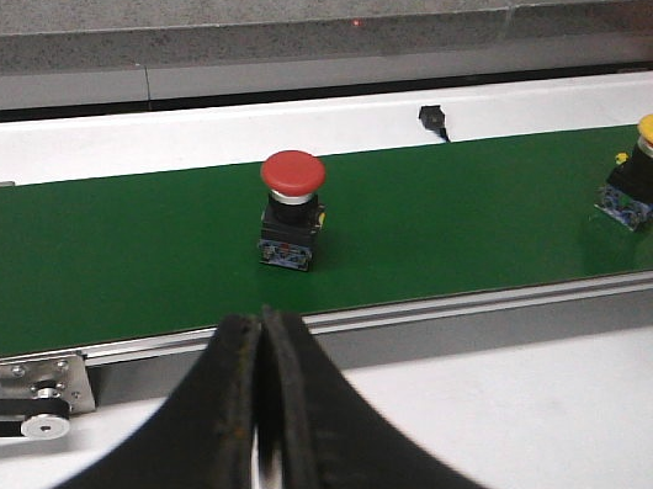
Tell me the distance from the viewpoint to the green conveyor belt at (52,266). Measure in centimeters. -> 39.6
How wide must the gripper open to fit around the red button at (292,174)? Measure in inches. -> 1.4
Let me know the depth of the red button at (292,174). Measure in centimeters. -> 34.8
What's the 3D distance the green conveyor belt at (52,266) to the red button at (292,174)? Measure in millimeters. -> 171
